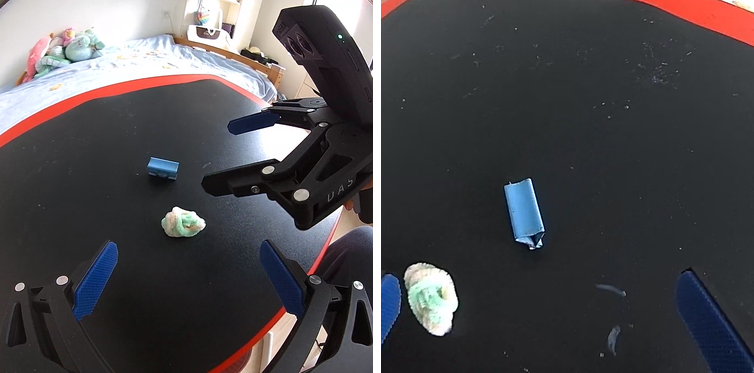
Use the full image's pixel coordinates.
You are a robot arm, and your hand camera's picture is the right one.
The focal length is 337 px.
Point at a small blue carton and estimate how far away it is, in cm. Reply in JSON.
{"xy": [523, 215], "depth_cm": 16.5}
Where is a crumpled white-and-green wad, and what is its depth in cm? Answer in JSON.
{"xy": [430, 298], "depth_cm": 14.9}
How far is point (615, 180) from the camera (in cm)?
19.1
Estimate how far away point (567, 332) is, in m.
0.149
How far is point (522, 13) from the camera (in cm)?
30.7
